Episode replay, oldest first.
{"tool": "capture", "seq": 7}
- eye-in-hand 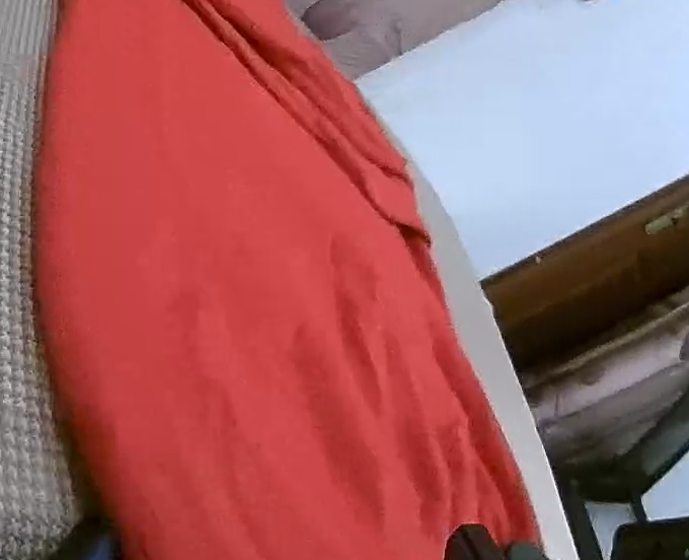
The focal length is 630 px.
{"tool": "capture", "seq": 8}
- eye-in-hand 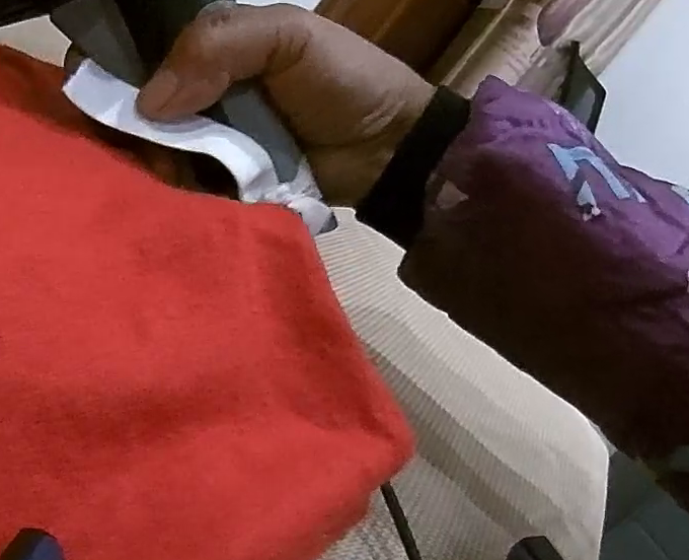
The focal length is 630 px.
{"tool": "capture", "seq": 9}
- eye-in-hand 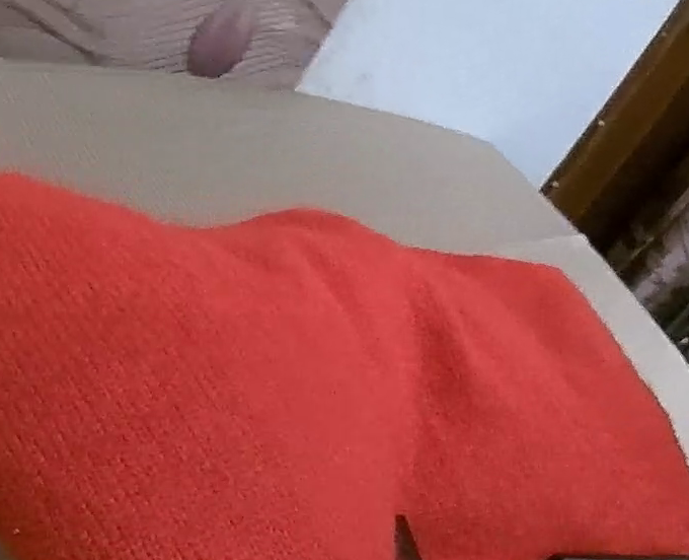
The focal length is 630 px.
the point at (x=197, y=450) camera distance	0.08 meters
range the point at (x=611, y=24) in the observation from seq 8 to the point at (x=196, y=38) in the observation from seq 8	1.40 meters
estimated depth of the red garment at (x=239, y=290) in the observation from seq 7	0.20 meters
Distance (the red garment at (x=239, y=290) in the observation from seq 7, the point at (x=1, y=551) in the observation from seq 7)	0.12 meters
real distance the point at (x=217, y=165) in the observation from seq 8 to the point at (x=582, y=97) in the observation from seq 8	1.32 meters
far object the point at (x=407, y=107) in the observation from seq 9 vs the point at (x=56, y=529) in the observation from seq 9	the point at (x=407, y=107) in the observation from seq 9
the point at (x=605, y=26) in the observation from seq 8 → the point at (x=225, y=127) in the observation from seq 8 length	1.35 meters
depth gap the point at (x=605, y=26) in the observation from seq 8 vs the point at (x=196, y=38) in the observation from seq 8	1.08 meters
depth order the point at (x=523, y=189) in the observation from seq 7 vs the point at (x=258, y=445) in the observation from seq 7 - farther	the point at (x=523, y=189) in the observation from seq 7
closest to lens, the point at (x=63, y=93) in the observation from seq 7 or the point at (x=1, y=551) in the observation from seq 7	the point at (x=1, y=551) in the observation from seq 7
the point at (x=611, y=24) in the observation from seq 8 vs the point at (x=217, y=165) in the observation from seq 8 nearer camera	the point at (x=217, y=165) in the observation from seq 8
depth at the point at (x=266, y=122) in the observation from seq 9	0.49 meters
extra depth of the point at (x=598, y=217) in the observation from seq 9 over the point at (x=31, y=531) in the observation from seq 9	1.10 meters
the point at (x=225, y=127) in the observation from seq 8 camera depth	0.20 meters
